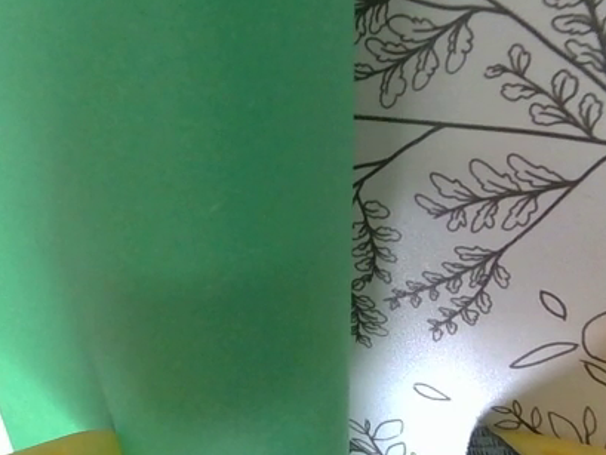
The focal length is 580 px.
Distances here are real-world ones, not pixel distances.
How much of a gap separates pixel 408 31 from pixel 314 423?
57 mm

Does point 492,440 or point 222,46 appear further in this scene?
point 492,440

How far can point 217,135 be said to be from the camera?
0.069 metres

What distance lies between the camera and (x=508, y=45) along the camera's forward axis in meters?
0.065

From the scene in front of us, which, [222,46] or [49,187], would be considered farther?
[49,187]

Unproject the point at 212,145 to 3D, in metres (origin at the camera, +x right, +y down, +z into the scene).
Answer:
(-0.011, -0.010, 0.069)

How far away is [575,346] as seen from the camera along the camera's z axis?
7.8cm

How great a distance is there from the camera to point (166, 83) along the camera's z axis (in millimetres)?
68

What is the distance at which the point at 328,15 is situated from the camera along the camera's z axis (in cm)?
6.5

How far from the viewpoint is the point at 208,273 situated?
0.249 ft

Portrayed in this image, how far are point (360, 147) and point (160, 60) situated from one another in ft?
0.089

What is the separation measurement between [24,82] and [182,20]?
29 millimetres

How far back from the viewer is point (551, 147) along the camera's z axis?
0.068 meters

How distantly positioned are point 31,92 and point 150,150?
0.070 feet

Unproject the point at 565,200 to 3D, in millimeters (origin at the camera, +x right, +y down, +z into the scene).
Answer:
(32, -3, 70)

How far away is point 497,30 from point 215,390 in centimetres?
6.0

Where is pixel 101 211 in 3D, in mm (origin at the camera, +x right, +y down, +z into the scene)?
(-28, -2, 80)

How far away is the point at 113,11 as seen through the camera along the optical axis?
0.068 metres

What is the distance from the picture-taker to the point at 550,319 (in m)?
0.078

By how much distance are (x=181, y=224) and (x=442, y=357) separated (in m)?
0.043
